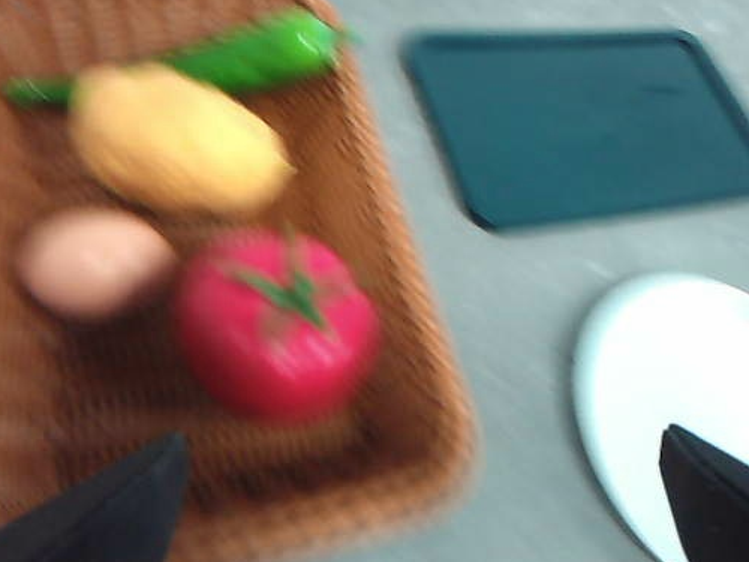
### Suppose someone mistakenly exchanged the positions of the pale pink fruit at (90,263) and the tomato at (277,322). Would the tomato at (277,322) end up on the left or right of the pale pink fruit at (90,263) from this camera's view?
Left.

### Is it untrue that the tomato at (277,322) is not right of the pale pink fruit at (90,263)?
Yes.

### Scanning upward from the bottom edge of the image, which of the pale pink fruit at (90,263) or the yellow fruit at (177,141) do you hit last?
The yellow fruit.

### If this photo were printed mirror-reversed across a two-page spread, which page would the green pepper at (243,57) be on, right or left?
Right.

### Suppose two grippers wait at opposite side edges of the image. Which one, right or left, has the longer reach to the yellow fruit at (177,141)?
Right.

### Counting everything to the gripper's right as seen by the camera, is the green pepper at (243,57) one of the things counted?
No.

